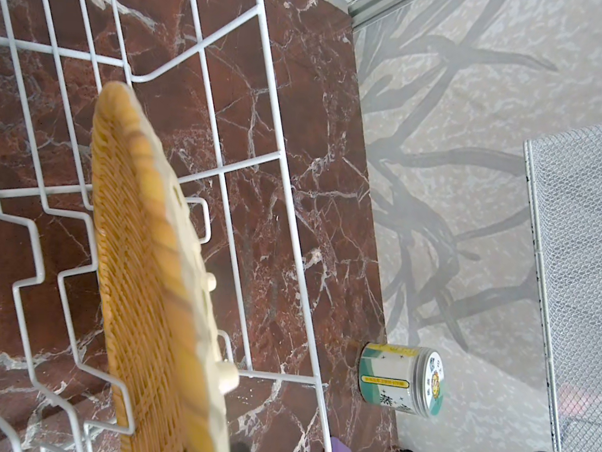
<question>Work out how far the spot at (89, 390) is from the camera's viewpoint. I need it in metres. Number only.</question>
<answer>0.223</answer>
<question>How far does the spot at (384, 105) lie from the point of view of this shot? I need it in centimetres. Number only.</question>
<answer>69.2</answer>
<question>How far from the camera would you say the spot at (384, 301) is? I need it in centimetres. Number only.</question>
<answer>71.2</answer>
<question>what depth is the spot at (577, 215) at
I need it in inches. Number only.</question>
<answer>21.5</answer>
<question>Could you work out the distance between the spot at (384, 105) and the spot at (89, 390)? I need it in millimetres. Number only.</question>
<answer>620</answer>
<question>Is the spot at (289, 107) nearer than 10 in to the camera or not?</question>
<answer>No.</answer>
